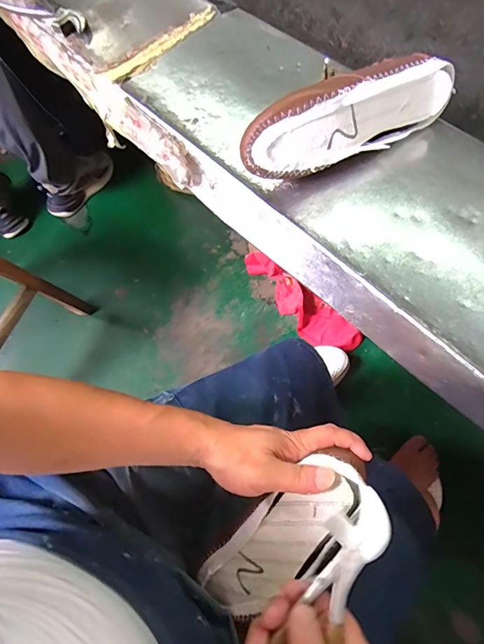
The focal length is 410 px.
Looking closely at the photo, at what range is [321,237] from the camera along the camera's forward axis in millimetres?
407

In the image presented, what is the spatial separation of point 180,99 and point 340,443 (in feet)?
1.495

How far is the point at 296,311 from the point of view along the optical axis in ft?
3.523

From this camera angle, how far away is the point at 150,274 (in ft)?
3.889

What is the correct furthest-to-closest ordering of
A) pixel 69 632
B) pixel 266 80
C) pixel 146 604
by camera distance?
pixel 266 80 > pixel 146 604 > pixel 69 632

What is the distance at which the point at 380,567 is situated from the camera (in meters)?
0.455

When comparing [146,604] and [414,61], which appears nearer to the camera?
[146,604]

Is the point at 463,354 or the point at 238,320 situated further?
the point at 238,320

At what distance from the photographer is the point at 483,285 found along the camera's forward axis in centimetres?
37.9

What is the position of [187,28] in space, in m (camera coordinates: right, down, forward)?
(-0.075, -0.408, 0.566)

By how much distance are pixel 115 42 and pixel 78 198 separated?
0.758 meters

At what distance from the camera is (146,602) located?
0.318 metres

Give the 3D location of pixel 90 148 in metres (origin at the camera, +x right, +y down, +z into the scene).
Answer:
(-0.534, -0.613, 1.439)

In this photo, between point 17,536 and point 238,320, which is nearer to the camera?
point 17,536

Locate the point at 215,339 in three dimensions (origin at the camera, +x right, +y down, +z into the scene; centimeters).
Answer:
(-7.1, 4.8, 109.9)

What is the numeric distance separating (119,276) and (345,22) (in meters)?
0.845

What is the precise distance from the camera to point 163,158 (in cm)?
51.2

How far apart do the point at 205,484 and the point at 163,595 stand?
0.131 meters

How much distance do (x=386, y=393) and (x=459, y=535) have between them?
1.086 feet

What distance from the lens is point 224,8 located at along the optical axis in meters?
0.570

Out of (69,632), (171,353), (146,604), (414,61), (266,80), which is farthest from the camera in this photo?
(171,353)

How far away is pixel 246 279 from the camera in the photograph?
1.149 meters

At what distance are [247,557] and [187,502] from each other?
10.1cm
